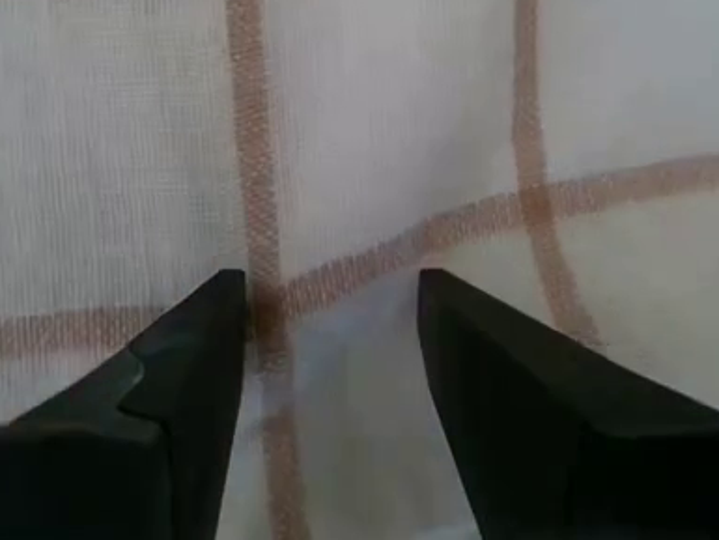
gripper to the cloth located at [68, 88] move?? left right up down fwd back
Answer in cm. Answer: 4.7 left, 3.8 up, 0.9 forward
